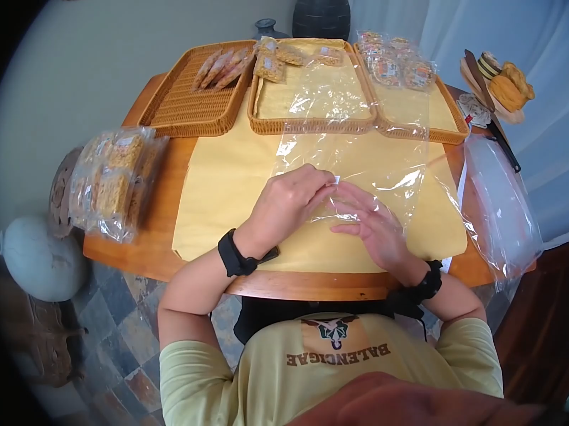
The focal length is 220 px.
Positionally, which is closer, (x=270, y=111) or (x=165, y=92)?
(x=270, y=111)

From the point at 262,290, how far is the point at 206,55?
2.177 feet

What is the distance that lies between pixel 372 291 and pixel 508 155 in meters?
0.556

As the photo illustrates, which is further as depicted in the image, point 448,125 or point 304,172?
point 448,125

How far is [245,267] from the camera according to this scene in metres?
0.247

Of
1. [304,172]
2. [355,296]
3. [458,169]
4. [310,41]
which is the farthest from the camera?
[310,41]

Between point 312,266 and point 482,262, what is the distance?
0.347 meters

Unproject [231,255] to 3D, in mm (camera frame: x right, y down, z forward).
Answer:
(-63, 50, 248)

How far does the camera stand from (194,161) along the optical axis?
381 millimetres

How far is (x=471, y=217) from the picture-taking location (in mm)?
315

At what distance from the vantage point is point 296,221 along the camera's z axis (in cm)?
24.2

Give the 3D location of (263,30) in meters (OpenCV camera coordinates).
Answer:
(-0.163, -1.062, 0.933)

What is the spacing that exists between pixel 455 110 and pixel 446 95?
0.054 m

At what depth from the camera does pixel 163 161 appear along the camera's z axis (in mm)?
406

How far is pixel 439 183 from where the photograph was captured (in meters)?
0.343

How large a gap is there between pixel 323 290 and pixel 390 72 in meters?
0.501

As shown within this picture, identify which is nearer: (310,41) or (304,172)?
(304,172)

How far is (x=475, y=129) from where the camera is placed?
37.9 centimetres

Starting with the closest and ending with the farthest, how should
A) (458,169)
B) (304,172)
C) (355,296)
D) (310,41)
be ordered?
(304,172)
(355,296)
(458,169)
(310,41)

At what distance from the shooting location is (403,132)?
14.05 inches

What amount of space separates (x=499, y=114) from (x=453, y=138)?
0.145 m

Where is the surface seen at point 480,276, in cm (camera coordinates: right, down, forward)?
(37.0, 12.8, 27.7)

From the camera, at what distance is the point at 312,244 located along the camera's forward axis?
13.30 inches
